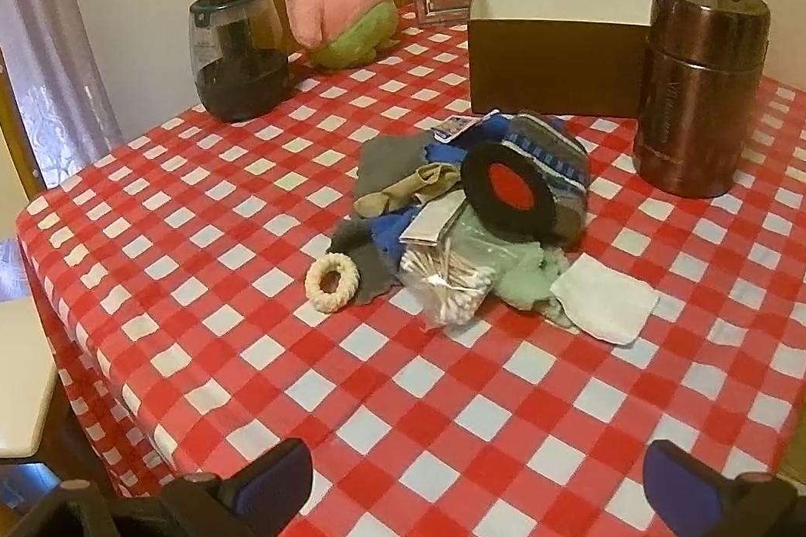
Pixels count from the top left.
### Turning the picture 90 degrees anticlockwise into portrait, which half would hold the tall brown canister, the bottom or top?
Top

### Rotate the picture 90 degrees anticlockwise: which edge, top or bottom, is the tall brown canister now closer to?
Top

